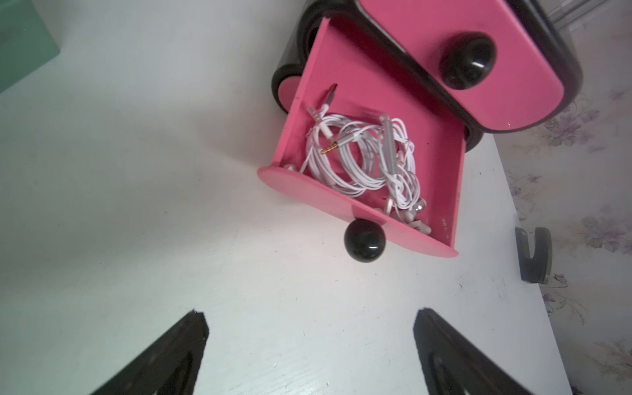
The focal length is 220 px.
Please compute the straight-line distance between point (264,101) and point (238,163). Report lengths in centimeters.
7.5 cm
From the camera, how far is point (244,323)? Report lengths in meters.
0.184 m
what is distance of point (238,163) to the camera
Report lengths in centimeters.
21.2 cm
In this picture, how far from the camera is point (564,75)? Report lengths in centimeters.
14.4 cm
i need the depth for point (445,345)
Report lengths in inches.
3.0 in
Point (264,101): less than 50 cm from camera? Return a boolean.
true
